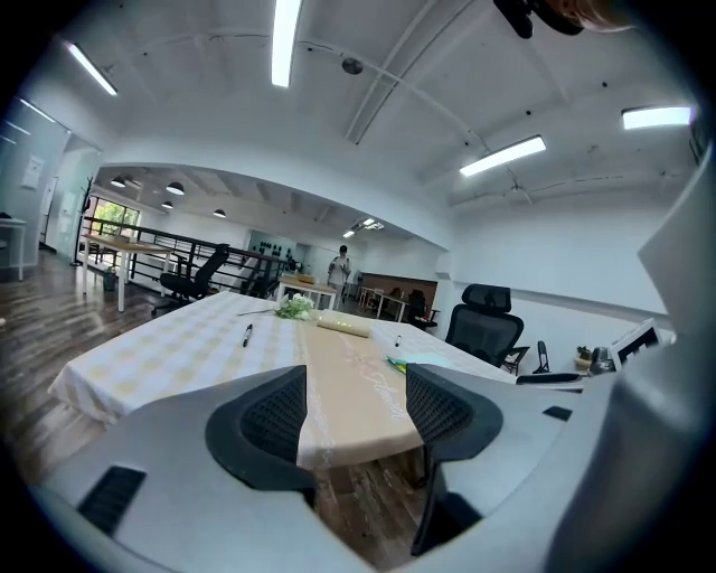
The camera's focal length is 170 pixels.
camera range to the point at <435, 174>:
9.7 ft
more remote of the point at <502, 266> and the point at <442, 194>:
The point at <442, 194>
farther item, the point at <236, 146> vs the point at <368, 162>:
The point at <368, 162>
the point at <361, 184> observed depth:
9.7 ft
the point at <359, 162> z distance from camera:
9.4 ft
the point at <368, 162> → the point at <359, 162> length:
0.7 ft
